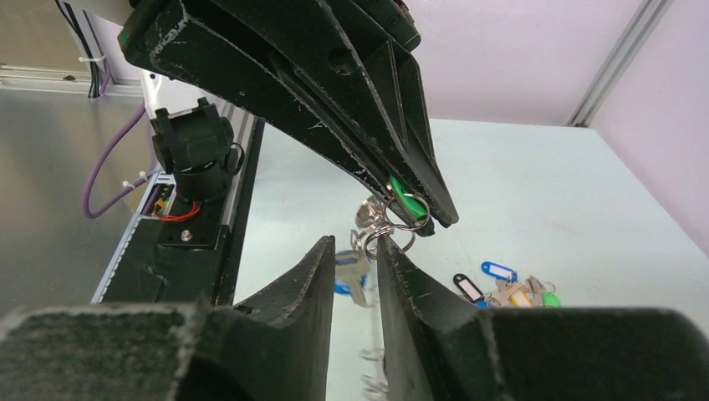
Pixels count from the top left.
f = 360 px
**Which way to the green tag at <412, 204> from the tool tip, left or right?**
Easy: right.

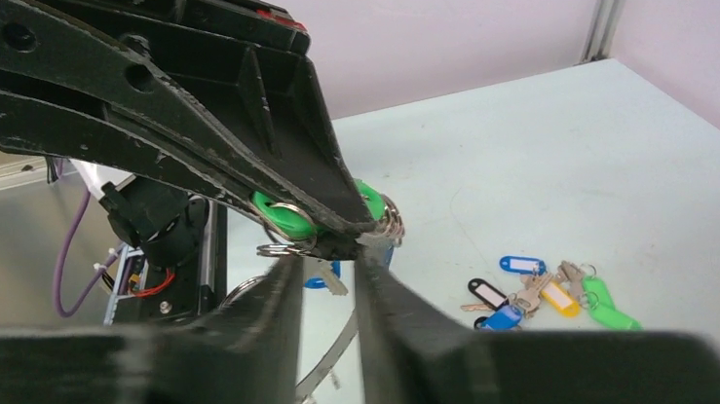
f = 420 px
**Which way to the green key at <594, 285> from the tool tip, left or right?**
Easy: right.

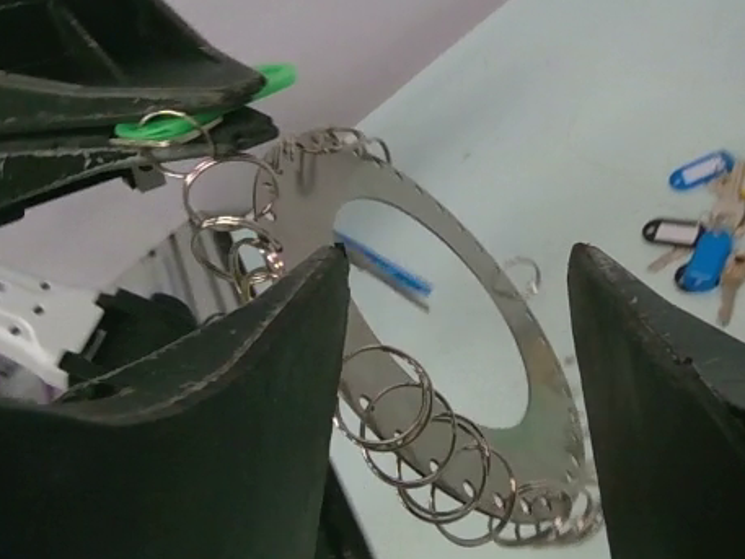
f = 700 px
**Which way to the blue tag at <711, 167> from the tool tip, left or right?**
Easy: right.

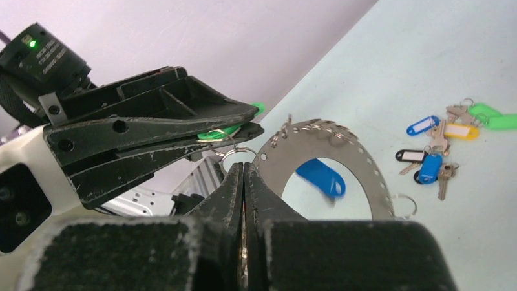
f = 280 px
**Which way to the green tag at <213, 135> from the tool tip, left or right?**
Easy: left.

